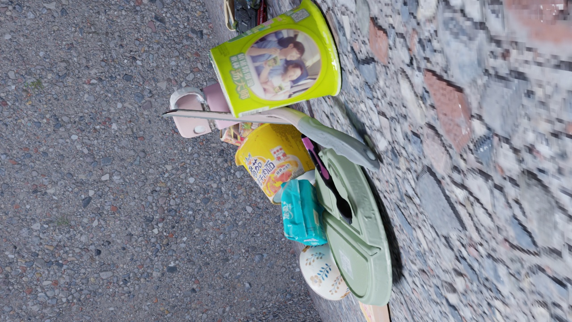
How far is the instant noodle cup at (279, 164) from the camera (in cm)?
73.1
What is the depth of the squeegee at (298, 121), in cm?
49.4
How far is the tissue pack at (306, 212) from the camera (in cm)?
67.4
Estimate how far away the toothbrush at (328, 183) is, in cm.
53.2
